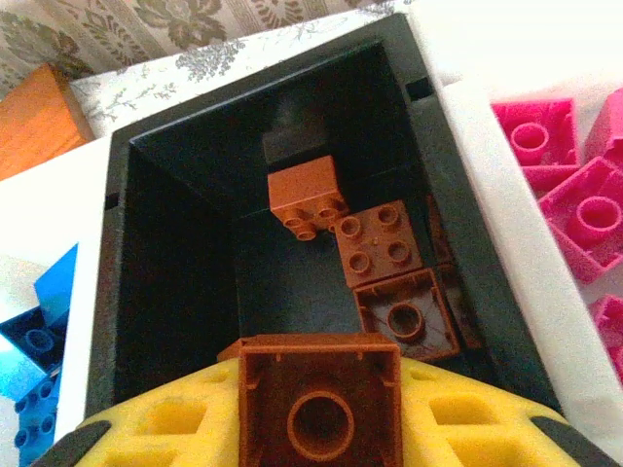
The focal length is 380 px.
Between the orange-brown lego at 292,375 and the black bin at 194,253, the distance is 10 cm.
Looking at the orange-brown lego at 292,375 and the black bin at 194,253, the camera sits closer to the orange-brown lego.
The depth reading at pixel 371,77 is 13 cm.
